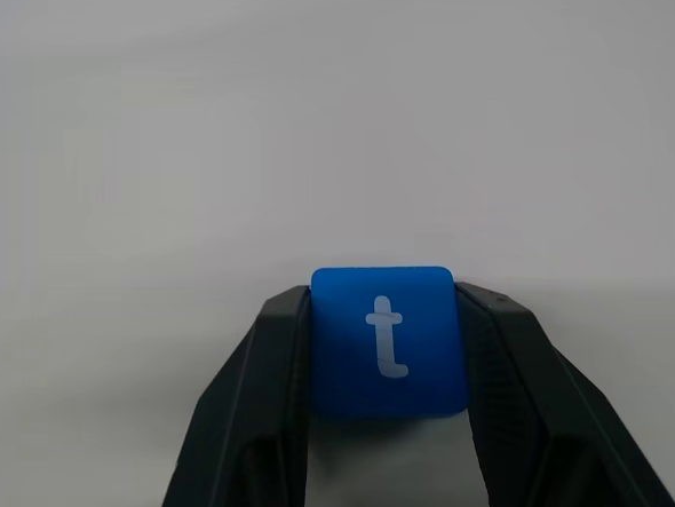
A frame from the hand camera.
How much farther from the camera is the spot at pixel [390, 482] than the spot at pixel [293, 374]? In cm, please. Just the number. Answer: 2.7
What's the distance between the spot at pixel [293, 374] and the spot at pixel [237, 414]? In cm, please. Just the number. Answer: 1.0
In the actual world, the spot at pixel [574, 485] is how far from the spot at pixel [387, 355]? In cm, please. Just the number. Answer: 3.8
